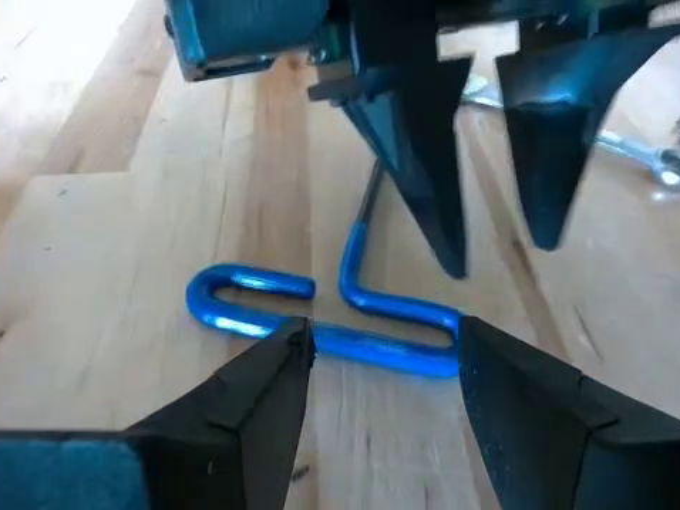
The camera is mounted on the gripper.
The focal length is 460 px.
The silver wrench located at [675, 169] sits on which side of the fingers, left or right?
Right.
Please tell me if, in the camera image, the end effector must shift up or down to be aimed at the silver wrench located at [675, 169].
Up.
how far forward must the claw go to be level with the silver wrench located at [675, 169]
Answer in m.
Approx. 0.121 m.
